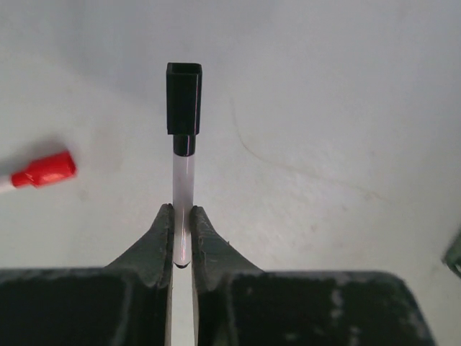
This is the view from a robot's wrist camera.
### In normalised coordinates running from -1 at the left edge to +1 at the right edge, is the red marker at (49, 169)'s horizontal coordinate positive or negative?
negative

### Does a push to the right in the image carry the black cap at (184, 73) toward or away from the red marker at (49, 169)?
away from

### If the picture were flipped upside down, would the red marker at (49, 169) be above the black cap at (184, 73)?
yes

